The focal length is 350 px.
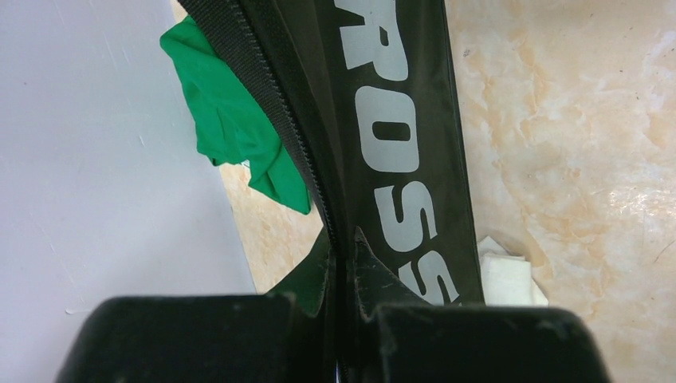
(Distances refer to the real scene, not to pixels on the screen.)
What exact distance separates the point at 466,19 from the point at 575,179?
0.14m

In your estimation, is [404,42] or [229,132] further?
[229,132]

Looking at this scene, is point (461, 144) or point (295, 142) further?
point (461, 144)

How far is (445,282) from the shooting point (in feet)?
0.74

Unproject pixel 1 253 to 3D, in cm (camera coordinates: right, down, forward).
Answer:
(-39.8, 7.2, 39.8)

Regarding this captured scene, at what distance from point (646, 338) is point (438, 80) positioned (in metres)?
0.24

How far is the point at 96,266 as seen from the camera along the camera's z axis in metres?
0.47

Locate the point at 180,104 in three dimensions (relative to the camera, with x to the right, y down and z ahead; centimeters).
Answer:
(-25.1, -13.3, 52.7)

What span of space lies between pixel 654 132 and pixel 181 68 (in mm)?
438

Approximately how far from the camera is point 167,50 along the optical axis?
400 millimetres

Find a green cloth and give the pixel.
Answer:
(230,128)

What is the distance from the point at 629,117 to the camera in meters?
0.21

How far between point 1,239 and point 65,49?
236 mm

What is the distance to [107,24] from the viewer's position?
0.44m

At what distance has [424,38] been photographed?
234mm

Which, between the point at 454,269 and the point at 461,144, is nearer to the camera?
the point at 454,269

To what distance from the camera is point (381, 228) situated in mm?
168

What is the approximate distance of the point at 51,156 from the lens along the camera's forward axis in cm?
41.7

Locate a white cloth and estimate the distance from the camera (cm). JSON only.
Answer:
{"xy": [506, 279], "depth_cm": 27.8}
